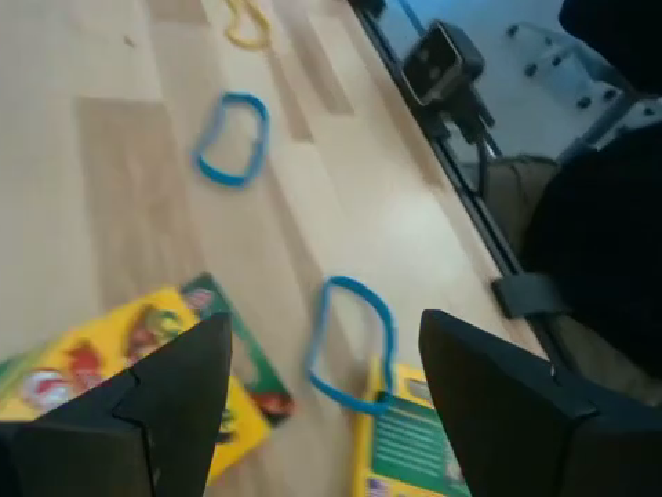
Which has more distance from the camera: pixel (146, 334) or pixel (557, 428)?
Pixel (146, 334).

Measured from the camera, is pixel (195, 319) farther than pixel (446, 305)?
no

From this vantage point, how far off is pixel (208, 221)?
0.214m.

camera to pixel (339, 427) distance pls
Approximately 0.189m.

